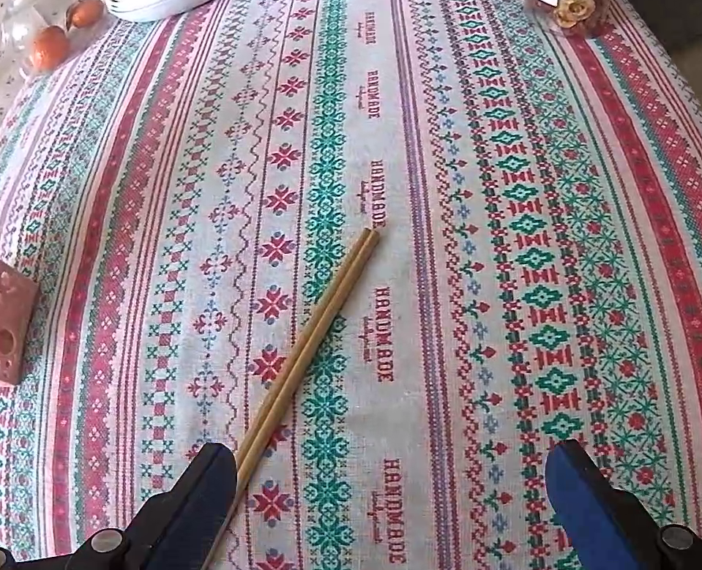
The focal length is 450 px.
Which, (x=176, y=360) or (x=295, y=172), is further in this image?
(x=295, y=172)

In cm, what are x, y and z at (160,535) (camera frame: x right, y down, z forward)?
(-4.0, 4.9, 7.5)

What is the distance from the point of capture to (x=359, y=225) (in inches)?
8.14

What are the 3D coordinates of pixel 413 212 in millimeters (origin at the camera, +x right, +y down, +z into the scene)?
(28, -33, 204)

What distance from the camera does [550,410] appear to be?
15.6cm

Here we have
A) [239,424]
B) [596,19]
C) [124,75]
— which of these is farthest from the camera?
[124,75]

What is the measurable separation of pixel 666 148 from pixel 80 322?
332 mm

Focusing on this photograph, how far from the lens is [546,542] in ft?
0.438

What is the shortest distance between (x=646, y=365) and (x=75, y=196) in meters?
0.340

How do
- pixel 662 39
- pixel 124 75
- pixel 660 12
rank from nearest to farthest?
pixel 124 75 < pixel 660 12 < pixel 662 39

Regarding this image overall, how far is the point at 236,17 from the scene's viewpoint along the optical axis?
1.013 feet

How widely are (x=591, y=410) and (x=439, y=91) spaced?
0.183m

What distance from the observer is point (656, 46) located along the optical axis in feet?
0.744

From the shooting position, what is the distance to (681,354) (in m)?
0.148

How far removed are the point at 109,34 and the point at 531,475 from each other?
1.646ft

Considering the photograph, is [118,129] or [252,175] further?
[118,129]

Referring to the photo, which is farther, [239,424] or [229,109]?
[229,109]

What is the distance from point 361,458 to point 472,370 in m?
0.055

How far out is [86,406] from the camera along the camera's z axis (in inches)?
7.81

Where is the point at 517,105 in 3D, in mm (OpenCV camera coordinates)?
(88, -100, 221)

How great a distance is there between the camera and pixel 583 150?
201 mm

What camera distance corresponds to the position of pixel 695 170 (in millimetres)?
179

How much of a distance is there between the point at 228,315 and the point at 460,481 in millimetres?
123
